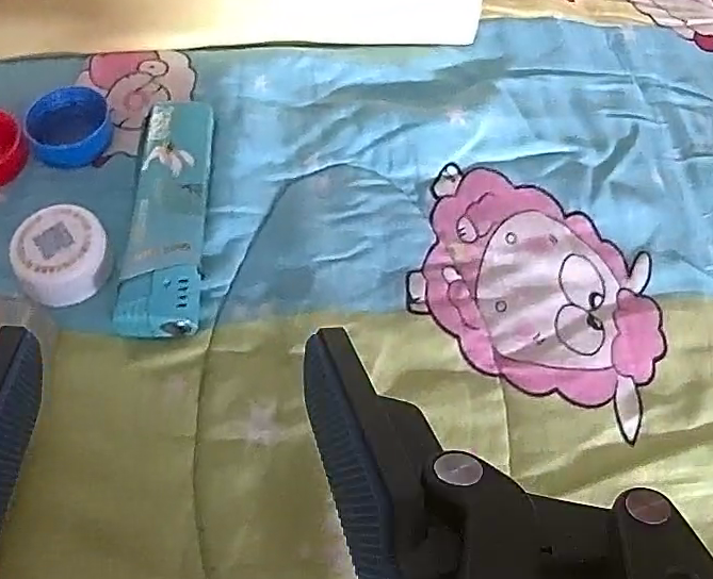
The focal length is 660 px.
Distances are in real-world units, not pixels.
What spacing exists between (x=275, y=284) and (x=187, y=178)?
0.044m

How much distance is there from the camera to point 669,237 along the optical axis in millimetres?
201

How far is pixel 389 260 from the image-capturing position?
0.191 m

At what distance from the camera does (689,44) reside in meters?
0.253

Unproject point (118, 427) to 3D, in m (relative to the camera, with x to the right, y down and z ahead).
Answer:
(-0.060, 0.037, 0.162)

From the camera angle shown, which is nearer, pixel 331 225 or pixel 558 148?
pixel 331 225

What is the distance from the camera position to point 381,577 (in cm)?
8.0

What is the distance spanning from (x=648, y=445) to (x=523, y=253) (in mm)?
68

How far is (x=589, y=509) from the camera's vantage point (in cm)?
8.7

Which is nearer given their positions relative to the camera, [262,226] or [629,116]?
[262,226]

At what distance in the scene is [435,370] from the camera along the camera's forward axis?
0.175m

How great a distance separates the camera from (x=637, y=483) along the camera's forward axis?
162 mm

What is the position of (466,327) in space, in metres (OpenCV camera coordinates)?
(0.031, 0.011, 0.182)

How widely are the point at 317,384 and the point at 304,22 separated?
0.515 ft

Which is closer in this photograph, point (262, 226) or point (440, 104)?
point (262, 226)

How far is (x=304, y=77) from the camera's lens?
0.224 metres

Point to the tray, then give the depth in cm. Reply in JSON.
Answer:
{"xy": [138, 30], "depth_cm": 22.2}

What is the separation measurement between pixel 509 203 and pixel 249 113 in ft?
0.301
